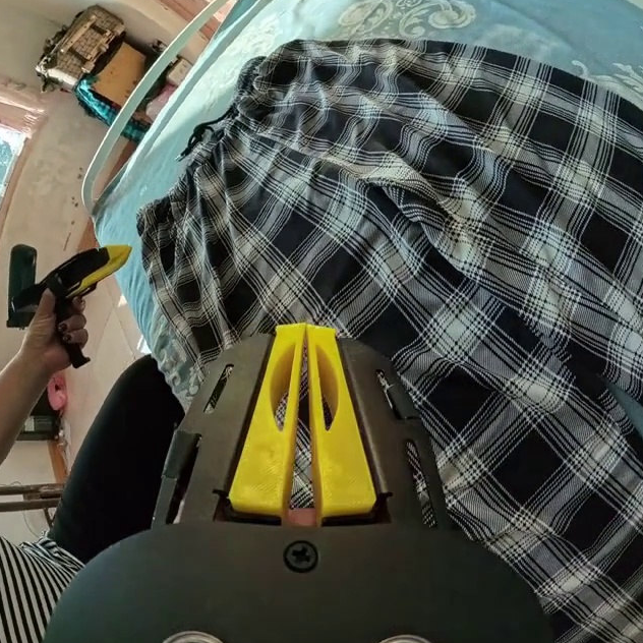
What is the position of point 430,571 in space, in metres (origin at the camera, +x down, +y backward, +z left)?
(0.047, -0.040, -0.022)

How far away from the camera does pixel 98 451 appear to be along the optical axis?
273 millimetres

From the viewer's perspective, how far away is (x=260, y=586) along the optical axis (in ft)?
0.119

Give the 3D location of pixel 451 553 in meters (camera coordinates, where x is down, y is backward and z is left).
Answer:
(0.046, -0.043, -0.027)

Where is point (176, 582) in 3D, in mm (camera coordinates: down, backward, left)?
(46, -33, 25)

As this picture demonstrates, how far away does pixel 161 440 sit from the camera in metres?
0.328

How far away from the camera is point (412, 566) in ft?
0.134

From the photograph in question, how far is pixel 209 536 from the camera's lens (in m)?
0.043

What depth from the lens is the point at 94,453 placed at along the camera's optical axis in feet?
0.883

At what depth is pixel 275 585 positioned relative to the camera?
37mm

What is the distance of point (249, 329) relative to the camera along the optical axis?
0.290 m

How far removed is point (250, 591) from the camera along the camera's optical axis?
0.035 m
